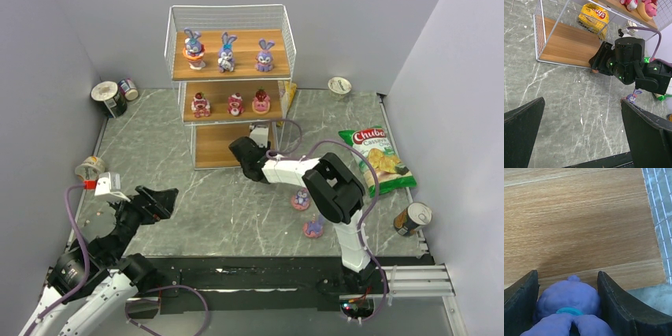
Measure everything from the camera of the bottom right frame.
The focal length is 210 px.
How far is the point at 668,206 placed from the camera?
0.578ft

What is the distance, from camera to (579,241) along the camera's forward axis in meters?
0.155

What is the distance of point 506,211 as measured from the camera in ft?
0.505

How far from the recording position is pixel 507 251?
0.502 feet

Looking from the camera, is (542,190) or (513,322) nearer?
(513,322)

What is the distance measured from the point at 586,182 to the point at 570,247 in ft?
0.172

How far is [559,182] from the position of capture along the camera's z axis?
15.7cm

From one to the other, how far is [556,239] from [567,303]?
2.36 inches

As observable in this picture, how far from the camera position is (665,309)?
172 millimetres

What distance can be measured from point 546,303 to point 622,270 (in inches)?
2.71

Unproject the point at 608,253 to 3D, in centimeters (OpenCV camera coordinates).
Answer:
(1.6, 0.1, 15.7)

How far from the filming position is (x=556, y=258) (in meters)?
0.154

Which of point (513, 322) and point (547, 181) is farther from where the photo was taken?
point (547, 181)

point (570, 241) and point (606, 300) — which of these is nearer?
point (606, 300)

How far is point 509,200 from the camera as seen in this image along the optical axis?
15.4 cm

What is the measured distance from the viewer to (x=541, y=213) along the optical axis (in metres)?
0.156

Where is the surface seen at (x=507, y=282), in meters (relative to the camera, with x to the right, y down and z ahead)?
(-0.061, 0.023, 0.152)

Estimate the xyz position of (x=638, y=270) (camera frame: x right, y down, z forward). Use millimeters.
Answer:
(38, 14, 159)

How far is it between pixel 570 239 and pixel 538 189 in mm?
48

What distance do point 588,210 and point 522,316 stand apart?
0.315 ft

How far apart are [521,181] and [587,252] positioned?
0.076 metres
